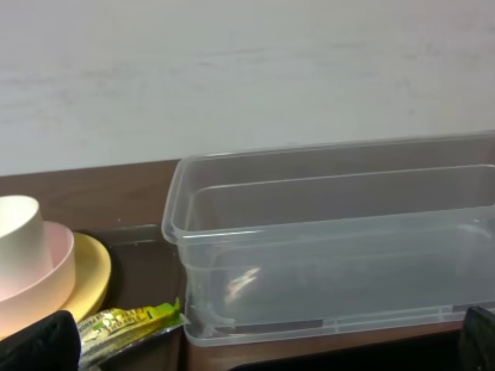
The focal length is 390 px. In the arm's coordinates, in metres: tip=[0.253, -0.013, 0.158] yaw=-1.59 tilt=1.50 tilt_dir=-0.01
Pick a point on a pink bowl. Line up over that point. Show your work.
Pink bowl: at (5, 314)
Going straight down, the gripper lands: below the picture
Gap right in the picture ≈ -0.205 m
Gap up in the picture ≈ 0.143 m
Picture right, in the arm's axes = (cos(yaw), sin(yaw)) = (cos(-1.59), sin(-1.59)) = (-0.019, -1.000)
Picture up, in the arm's axes = (-sin(yaw), cos(yaw)) = (1.000, -0.019)
Move = gap right · picture right + gap up · picture up = -0.205 · (-0.019, -1.000) + 0.143 · (1.000, -0.019) = (0.147, 0.202) m
Target = tip + move = (0.253, -0.013) + (0.147, 0.202) = (0.400, 0.189) m
Length of the move = √(0.147² + 0.202²) = 0.250 m
Lined up before the move (within 0.02 m)? 0.250 ≥ 0.02, so no
